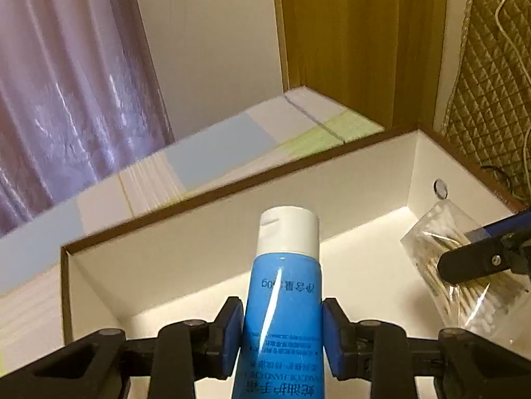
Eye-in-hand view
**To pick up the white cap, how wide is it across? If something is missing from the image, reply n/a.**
24 millimeters

